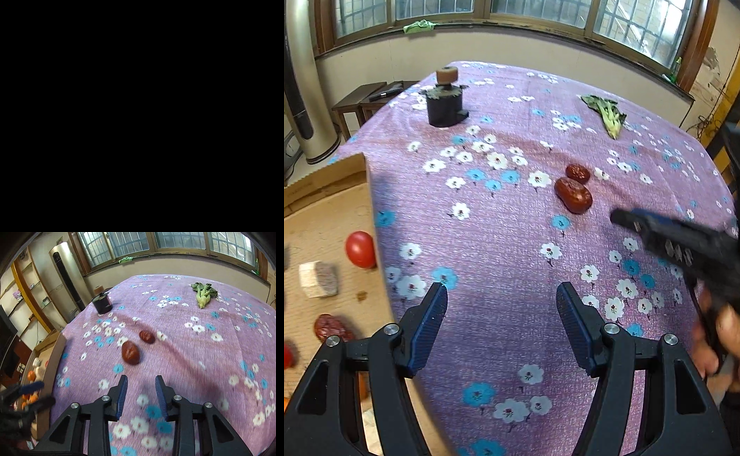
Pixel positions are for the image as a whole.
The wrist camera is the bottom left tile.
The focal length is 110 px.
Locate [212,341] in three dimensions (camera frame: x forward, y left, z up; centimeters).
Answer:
(16.6, -13.5, 1.7)

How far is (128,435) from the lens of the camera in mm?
111

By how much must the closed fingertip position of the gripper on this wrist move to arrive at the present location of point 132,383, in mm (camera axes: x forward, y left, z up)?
(31, 14, -14)

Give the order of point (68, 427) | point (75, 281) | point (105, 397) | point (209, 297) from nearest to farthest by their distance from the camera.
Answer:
point (68, 427) < point (105, 397) < point (209, 297) < point (75, 281)

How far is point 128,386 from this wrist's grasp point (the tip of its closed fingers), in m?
0.041

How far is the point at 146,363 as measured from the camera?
0.176 meters

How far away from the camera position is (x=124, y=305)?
1.044 feet

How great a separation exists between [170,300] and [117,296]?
0.225m

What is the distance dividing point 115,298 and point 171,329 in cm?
29.3

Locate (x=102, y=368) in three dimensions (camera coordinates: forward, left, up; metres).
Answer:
(0.191, 0.073, -0.034)

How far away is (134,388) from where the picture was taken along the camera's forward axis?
155 mm

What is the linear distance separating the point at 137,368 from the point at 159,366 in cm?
3.6

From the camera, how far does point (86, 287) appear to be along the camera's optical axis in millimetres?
1453

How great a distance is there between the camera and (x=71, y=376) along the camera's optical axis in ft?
0.641

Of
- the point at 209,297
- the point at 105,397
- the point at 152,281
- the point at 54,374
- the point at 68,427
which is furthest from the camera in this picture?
the point at 152,281

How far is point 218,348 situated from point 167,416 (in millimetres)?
159

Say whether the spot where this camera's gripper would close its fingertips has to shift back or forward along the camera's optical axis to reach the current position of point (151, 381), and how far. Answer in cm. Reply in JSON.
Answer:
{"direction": "forward", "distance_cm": 2.6}

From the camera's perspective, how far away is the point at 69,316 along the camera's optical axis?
1.732 metres

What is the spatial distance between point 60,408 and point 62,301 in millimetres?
2153

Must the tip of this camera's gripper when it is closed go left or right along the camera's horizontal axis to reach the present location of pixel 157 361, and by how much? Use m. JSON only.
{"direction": "right", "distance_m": 0.027}

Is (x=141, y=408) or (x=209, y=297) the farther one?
(x=209, y=297)

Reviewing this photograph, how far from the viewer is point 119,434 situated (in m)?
0.114

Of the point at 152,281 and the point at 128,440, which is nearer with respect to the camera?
the point at 128,440

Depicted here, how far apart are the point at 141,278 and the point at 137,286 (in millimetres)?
116

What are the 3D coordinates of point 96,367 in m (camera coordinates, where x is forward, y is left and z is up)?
(0.195, 0.087, -0.033)

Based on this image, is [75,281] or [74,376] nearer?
[74,376]

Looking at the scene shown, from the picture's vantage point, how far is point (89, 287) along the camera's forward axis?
5.331ft
